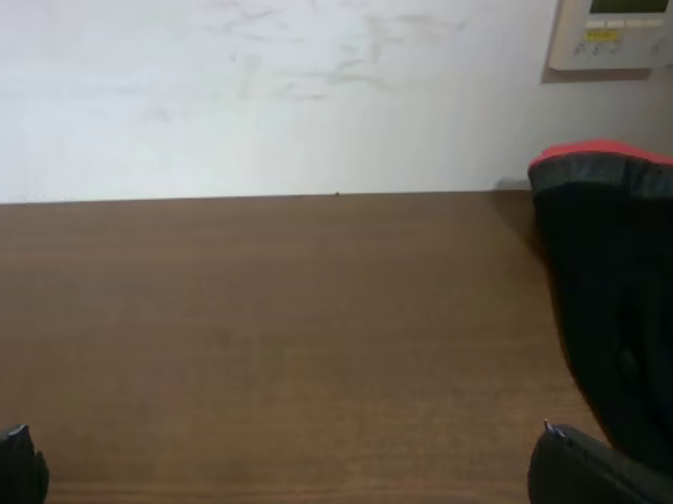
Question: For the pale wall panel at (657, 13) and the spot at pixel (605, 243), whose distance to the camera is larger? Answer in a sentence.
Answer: The farther one is the pale wall panel at (657, 13).

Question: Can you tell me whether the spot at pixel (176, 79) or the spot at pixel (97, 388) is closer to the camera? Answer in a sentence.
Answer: The spot at pixel (97, 388) is nearer.

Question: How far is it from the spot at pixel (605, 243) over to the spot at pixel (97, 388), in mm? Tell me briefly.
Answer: 428 millimeters

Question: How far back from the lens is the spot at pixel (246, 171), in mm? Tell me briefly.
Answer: About 604 millimeters from the camera.

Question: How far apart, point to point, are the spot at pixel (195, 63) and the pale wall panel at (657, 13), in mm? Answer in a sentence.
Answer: They're about 474 millimeters apart.

